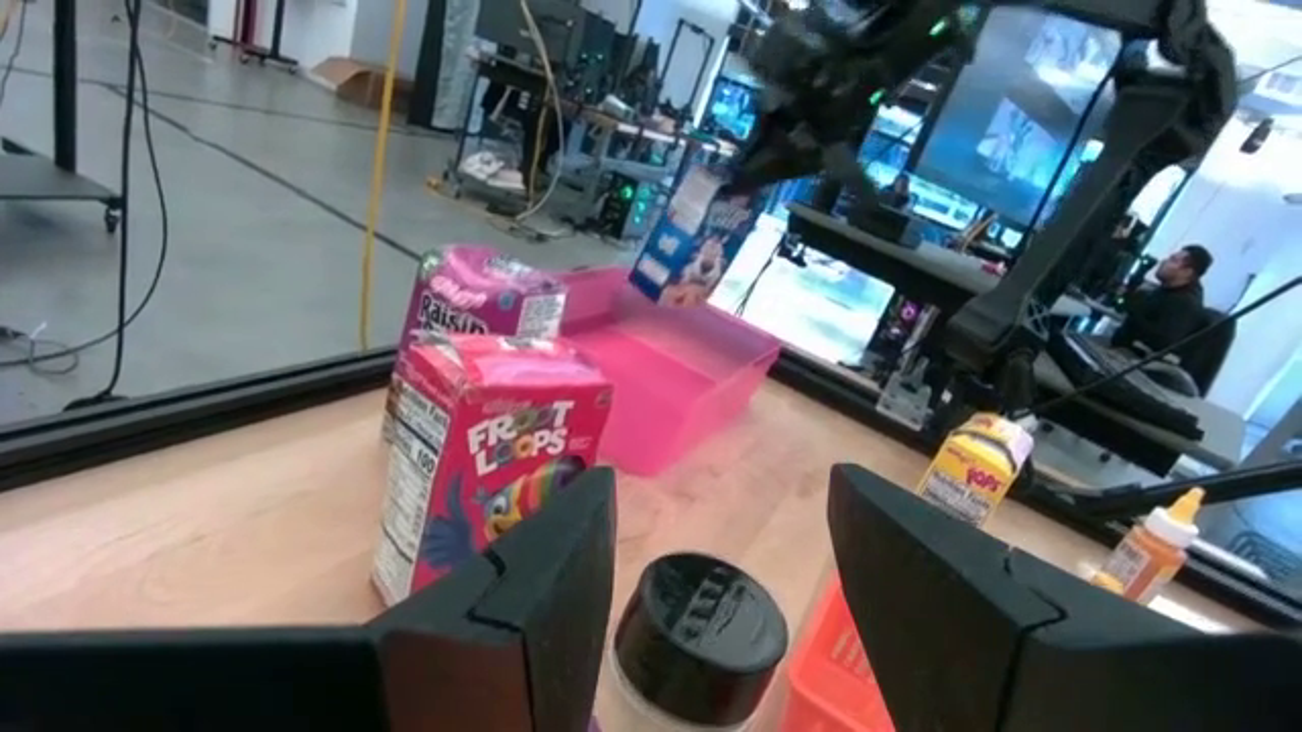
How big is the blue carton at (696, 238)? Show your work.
Real size ≈ 10.4 cm
Opposite edges: (659, 301), (721, 196)
Size in pixels = sqrt((721 - 659)^2 + (301 - 196)^2) = 122 px
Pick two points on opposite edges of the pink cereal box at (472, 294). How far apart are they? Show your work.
Real size ≈ 8.1 cm
Opposite edges: (410, 304), (561, 282)
Size in pixels = sqrt((561 - 410)^2 + (304 - 282)^2) = 153 px
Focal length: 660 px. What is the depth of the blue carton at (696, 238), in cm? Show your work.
Depth = focal length * real size / size in pixels = 660 * 10.4 / 122 = 56.3 cm
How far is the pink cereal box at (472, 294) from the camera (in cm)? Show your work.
Depth = focal length * real size / size in pixels = 660 * 8.1 / 153 = 34.9 cm
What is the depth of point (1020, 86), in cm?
111.3
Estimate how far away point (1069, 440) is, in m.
0.93
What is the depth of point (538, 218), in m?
4.70
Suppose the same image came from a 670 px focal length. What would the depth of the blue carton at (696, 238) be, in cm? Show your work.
Depth = focal length * real size / size in pixels = 670 * 10.4 / 122 = 57.1 cm
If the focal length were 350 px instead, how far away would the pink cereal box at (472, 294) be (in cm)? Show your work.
Depth = focal length * real size / size in pixels = 350 * 8.1 / 153 = 18.5 cm
